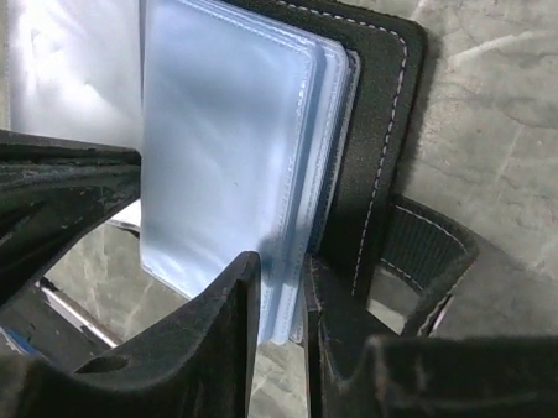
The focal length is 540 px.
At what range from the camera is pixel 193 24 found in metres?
0.14

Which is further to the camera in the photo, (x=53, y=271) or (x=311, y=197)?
(x=53, y=271)

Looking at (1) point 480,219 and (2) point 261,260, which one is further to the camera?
(2) point 261,260

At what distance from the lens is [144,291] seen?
225mm

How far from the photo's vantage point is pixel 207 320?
95 mm

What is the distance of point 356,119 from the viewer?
0.13 metres

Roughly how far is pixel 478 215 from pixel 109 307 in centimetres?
18.3

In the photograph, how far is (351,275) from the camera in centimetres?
14.8

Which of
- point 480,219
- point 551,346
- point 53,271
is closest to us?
point 551,346

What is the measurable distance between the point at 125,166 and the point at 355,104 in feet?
0.26

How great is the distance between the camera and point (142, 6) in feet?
0.52

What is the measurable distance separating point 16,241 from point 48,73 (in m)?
0.07

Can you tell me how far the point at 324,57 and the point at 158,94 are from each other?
5.9 cm

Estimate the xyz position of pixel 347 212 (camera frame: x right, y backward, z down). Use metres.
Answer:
(0.018, -0.142, 0.001)

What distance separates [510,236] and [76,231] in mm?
130

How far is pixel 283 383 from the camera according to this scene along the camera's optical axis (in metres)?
0.19

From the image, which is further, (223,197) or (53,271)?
(53,271)

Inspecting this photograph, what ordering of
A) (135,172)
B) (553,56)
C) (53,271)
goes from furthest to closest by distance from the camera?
(53,271), (135,172), (553,56)

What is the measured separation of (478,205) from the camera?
12.0 centimetres

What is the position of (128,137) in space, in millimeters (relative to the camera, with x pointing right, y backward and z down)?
(-50, -182, -24)

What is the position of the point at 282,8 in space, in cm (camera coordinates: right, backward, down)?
(0.1, -12.8, -4.9)

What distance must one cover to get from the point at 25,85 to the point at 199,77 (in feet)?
0.30

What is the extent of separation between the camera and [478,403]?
0.03 m
